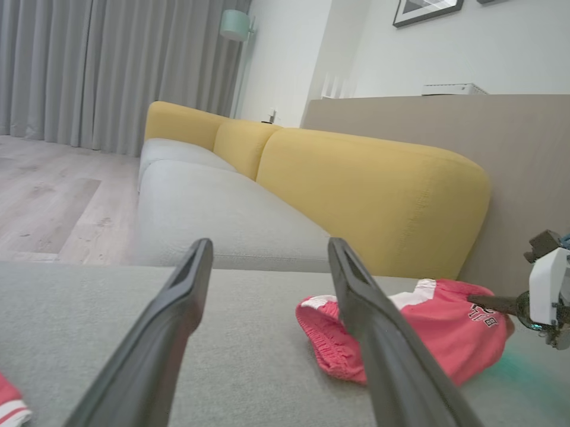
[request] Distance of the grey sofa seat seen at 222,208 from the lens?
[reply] 0.83 m
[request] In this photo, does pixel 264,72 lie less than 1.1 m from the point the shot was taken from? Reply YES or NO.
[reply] NO
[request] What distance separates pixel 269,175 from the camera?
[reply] 1.58 m
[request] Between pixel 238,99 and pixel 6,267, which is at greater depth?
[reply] pixel 238,99
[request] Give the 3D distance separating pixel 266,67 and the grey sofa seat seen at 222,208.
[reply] 2.28 m
